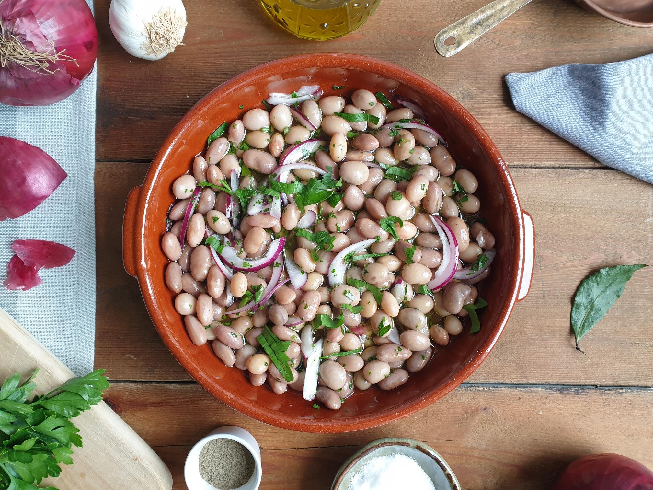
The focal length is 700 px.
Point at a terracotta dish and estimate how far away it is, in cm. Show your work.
Location: (465, 155)
Edge pixels: (126, 210), (531, 272)
Span in the image = √((531 − 126)² + (272 − 210)²) = 410 px
True span ≈ 26.7 cm
Distance = focal length × true span ÷ span in the image = 700 × 26.7 ÷ 410 = 45.6 cm
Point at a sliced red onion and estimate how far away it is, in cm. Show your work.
Location: (446, 255)
Edge pixels: (442, 286), (445, 223)
Span in the image = √((445 − 442)² + (286 − 223)²) = 63 px
True span ≈ 4.4 cm
Distance = focal length × true span ÷ span in the image = 700 × 4.4 ÷ 63 = 48.9 cm
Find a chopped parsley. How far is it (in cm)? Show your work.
Location: (276, 352)
Edge pixels: (264, 328), (292, 381)
Span in the image = √((292 − 264)² + (381 − 328)²) = 60 px
True span ≈ 4.1 cm
Distance = focal length × true span ÷ span in the image = 700 × 4.1 ÷ 60 = 47.8 cm
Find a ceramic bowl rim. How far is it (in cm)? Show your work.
Location: (329, 63)
Edge pixels: (146, 304), (512, 180)
Span in the image = √((512 − 146)² + (304 − 180)²) = 386 px
True span ≈ 24.6 cm
Distance = focal length × true span ÷ span in the image = 700 × 24.6 ÷ 386 = 44.6 cm
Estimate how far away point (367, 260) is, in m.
0.48
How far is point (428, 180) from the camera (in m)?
0.48
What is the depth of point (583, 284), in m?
0.51
